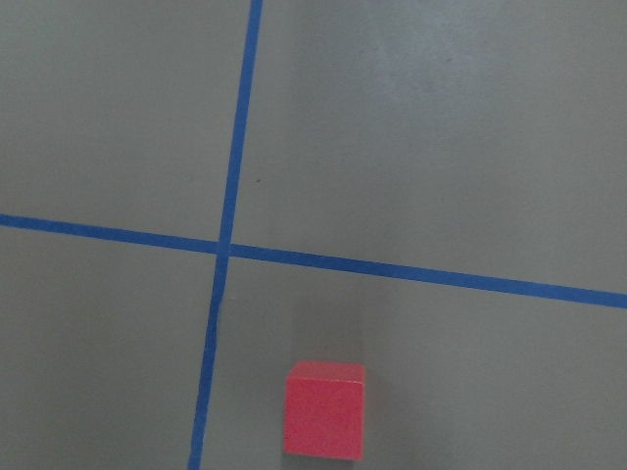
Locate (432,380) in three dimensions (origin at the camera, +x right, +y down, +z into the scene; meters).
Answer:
(0.091, 0.113, 0.346)

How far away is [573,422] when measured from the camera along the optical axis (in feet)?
1.087

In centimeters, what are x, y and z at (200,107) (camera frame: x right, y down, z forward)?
(-9.6, -10.7, 38.5)

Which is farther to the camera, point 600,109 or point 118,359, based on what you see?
point 118,359

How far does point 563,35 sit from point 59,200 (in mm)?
438

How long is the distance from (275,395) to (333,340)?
0.064 m

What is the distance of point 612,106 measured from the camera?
34.1 cm

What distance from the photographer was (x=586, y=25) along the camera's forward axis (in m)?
0.347

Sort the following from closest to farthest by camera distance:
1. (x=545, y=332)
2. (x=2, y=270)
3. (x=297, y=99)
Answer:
(x=545, y=332) < (x=297, y=99) < (x=2, y=270)

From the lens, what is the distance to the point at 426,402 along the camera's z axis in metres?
0.346

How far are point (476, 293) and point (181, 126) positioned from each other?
27.7 centimetres

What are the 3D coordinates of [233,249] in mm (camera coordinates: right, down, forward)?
(-66, 13, 373)

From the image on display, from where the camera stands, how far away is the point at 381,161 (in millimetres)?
361

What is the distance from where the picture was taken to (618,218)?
335 millimetres

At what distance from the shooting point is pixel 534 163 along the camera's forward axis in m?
0.346

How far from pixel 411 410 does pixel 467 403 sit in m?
0.042

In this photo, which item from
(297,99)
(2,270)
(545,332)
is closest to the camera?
(545,332)

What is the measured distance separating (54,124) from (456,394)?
0.409m

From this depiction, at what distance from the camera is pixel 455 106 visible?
35.6cm

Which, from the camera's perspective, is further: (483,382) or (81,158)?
(81,158)

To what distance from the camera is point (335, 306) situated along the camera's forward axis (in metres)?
0.359

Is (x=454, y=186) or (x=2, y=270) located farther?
(x=2, y=270)

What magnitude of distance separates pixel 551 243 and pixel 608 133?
94 mm
